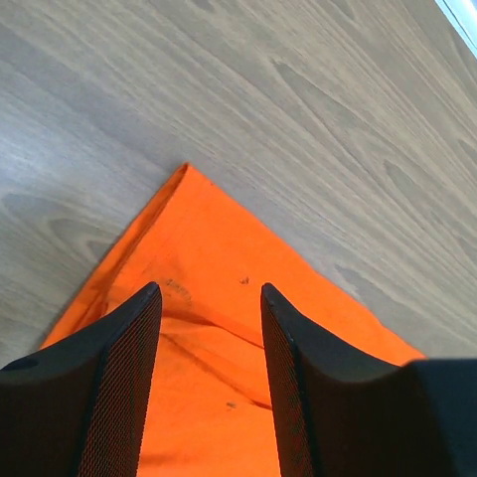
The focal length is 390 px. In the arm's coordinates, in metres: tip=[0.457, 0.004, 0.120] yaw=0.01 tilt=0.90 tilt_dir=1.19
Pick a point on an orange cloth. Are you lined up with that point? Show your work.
Orange cloth: pixel (195, 242)
Spot straight below the gripper: (147, 265)
Error right in the picture ≈ 0.031 m
Error up in the picture ≈ 0.013 m
Picture right, in the arm's axes = (cos(yaw), sin(yaw)) = (cos(0.01), sin(0.01)) = (1.000, 0.010)
Picture up, in the arm's axes = (-sin(yaw), cos(yaw)) = (-0.010, 1.000)
Move = error right × picture right + error up × picture up = 0.031 × (1.000, 0.010) + 0.013 × (-0.010, 1.000) = (0.031, 0.013) m
Goal = tip + move = (0.457, 0.004) + (0.031, 0.013) = (0.488, 0.017) m
Distance to move = √(0.031² + 0.013²) = 0.034 m
Lined up (within 0.02 m)? 0.034 ≥ 0.02, so no
